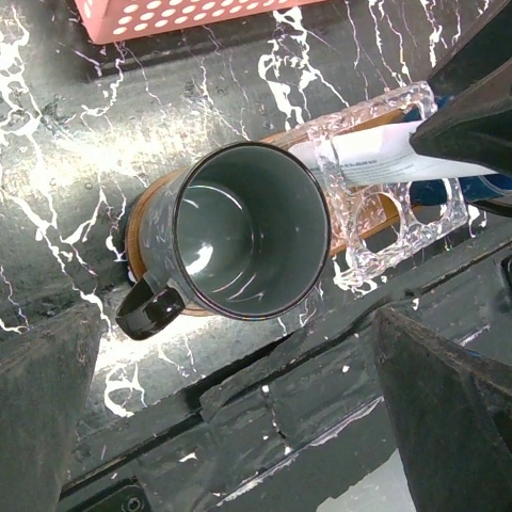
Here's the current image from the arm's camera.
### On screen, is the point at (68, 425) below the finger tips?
Yes.

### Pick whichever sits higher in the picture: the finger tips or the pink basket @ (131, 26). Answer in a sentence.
The pink basket @ (131, 26) is higher in the picture.

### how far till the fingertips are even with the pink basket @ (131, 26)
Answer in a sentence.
Along the tool axis, the pink basket sits beyond the tool tip by 8.7 inches.

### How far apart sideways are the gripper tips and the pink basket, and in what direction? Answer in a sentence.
The left/right gap between the gripper fingers and the pink basket measures 2.7 inches to the left.

